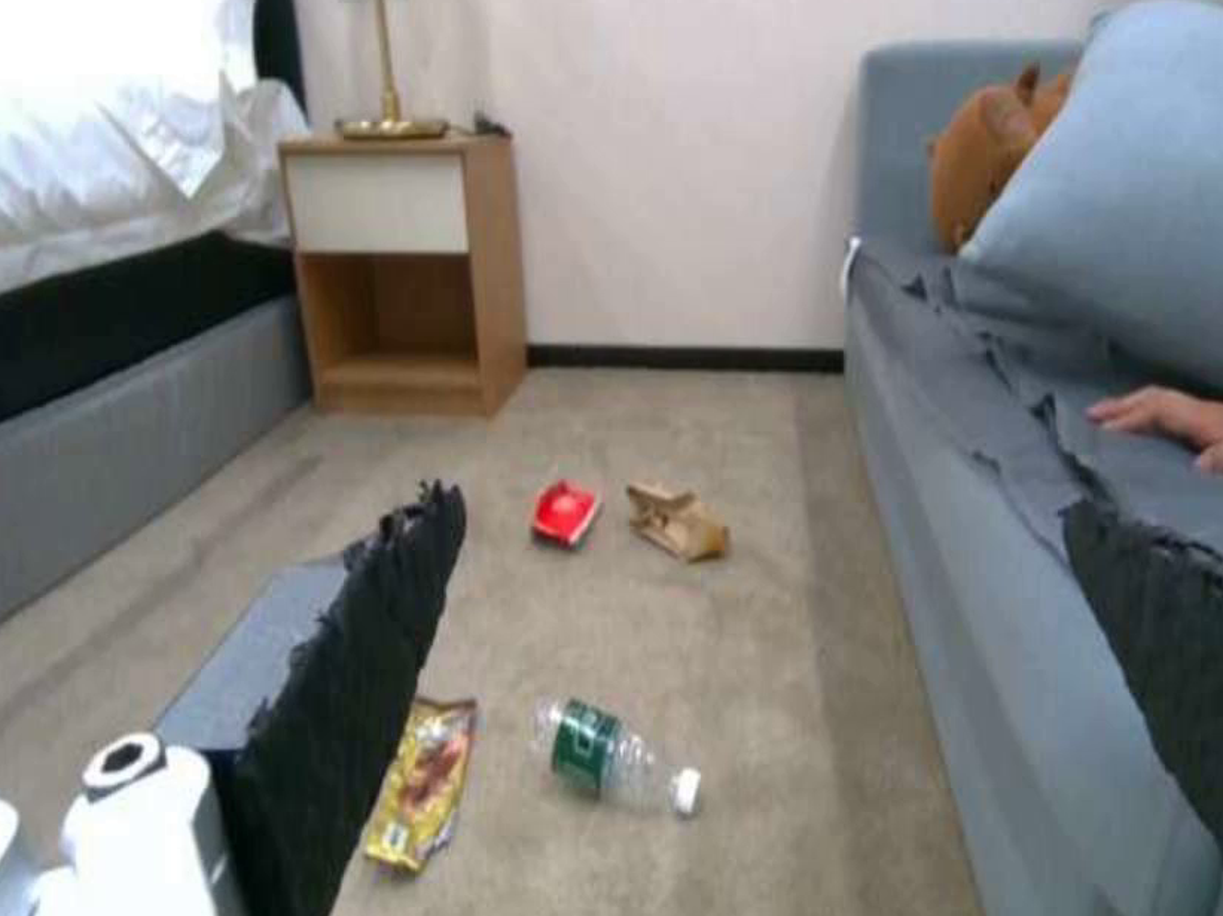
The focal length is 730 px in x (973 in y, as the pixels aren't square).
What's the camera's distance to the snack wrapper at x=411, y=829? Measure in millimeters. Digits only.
708
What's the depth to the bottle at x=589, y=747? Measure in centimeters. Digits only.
72.3
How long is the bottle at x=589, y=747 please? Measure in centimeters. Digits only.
17.4
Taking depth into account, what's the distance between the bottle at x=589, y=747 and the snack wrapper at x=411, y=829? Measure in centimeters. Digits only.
18.3
